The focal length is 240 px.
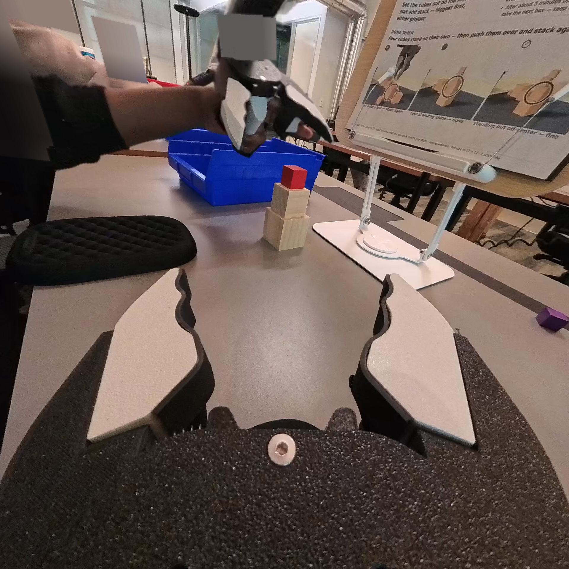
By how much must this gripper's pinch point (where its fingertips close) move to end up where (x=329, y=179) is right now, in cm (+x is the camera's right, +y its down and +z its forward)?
(16.0, -35.9, 69.5)

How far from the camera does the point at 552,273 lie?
2255mm

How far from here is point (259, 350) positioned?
0.220m

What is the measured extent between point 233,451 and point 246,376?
0.155 meters

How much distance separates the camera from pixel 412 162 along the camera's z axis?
0.319m

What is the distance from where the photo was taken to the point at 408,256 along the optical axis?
420 mm

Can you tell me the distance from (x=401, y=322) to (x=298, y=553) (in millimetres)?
70

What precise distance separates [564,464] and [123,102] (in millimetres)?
590

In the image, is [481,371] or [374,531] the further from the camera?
[481,371]

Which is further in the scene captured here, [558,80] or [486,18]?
[486,18]

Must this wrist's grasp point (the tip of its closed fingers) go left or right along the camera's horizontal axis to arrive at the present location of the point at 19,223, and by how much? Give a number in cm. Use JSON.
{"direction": "left", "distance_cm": 97.7}

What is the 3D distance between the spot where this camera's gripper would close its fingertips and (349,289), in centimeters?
20.0

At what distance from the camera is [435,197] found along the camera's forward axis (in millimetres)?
1256

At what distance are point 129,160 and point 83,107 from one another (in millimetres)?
365

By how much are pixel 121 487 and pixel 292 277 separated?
0.930 feet

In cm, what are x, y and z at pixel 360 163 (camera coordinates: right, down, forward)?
(65.5, -104.2, 204.9)

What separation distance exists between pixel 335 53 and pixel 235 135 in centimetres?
672.8

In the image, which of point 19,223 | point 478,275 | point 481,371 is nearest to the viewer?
point 481,371

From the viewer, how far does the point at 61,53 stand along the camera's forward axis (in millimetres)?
577

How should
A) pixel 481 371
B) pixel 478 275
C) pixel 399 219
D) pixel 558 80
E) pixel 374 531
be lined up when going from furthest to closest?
pixel 399 219
pixel 478 275
pixel 558 80
pixel 481 371
pixel 374 531

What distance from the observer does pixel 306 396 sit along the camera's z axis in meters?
0.191

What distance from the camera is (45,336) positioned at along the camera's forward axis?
0.639ft

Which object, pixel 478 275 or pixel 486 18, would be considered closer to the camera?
pixel 486 18

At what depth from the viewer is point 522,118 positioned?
0.242 meters

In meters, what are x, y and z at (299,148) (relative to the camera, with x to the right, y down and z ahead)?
(0.038, -0.346, 0.607)

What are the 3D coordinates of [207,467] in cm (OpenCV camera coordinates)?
(-1.5, 3.6, 4.7)

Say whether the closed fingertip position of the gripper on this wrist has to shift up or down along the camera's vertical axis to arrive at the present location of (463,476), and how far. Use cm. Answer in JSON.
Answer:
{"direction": "down", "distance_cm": 4.9}
